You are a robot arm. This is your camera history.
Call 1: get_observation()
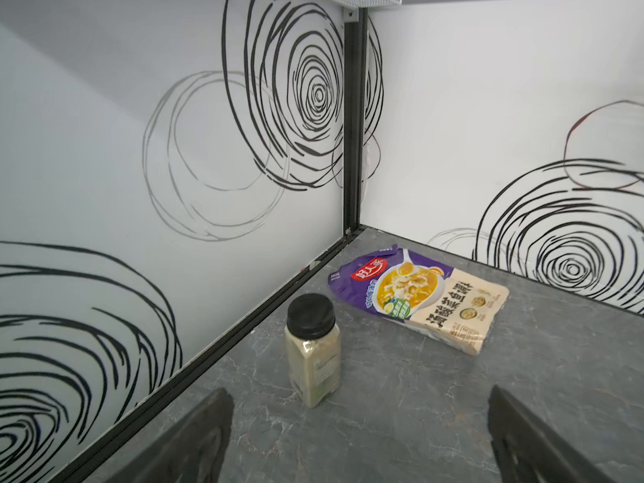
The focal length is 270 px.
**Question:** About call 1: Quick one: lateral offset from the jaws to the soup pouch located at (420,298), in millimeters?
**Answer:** right: 84 mm

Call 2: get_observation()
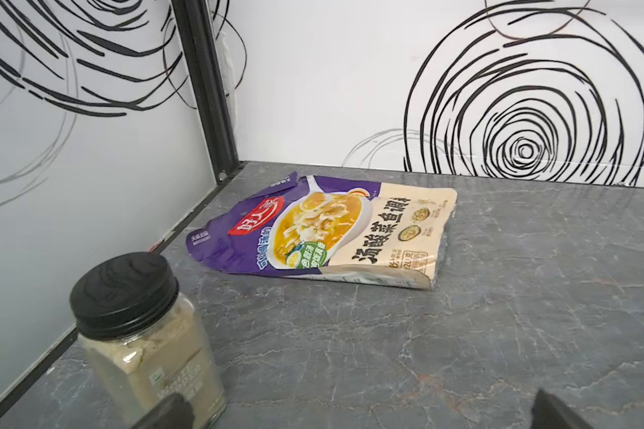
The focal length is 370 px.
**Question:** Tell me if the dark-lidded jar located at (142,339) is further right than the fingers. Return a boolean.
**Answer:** false

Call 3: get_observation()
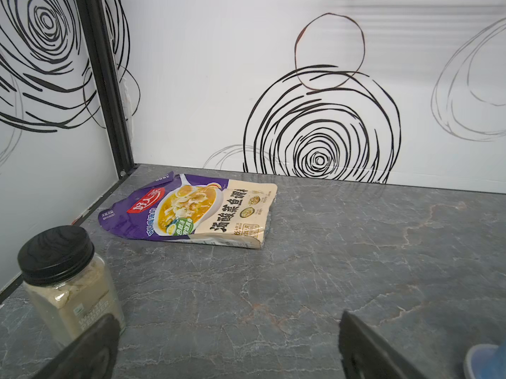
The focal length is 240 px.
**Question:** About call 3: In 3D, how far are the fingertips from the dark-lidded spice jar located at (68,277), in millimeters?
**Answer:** 125 mm

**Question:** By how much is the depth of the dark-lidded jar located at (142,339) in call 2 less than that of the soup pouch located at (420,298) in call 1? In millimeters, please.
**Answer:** 216 mm

